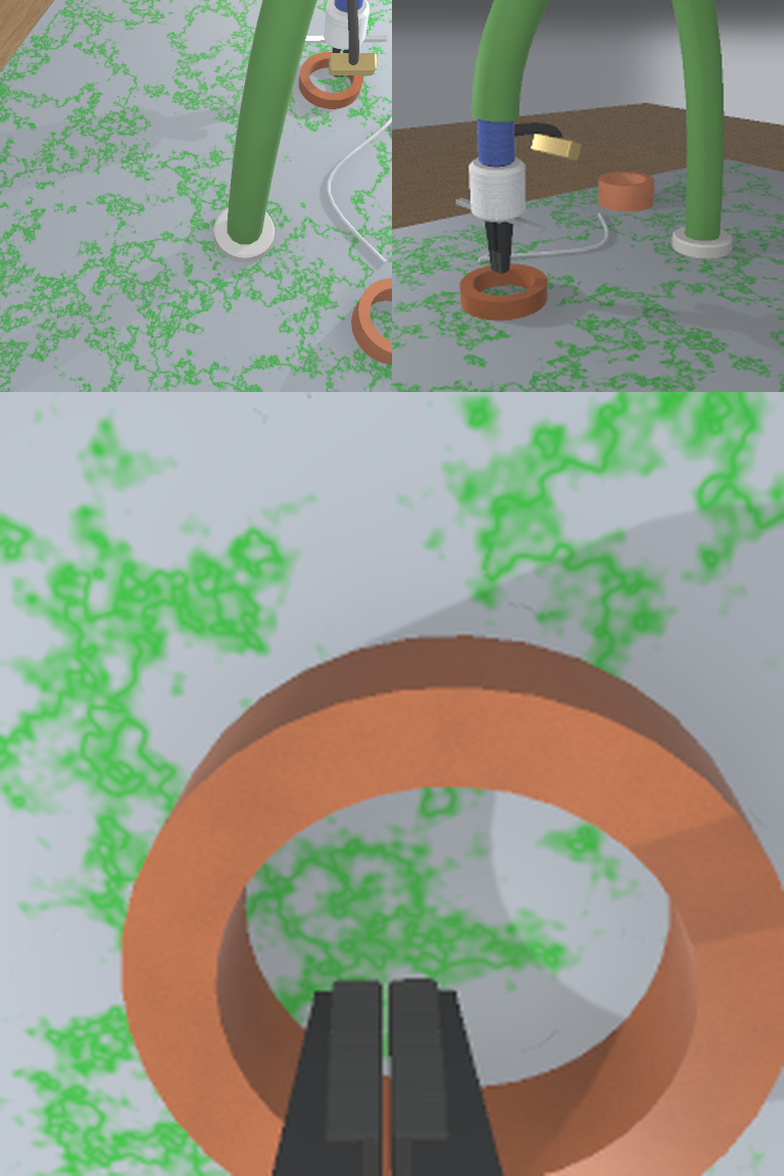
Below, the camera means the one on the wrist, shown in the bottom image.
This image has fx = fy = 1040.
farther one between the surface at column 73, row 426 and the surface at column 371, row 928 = surface at column 371, row 928
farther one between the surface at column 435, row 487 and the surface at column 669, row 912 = surface at column 669, row 912
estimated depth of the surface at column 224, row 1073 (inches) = 7.0
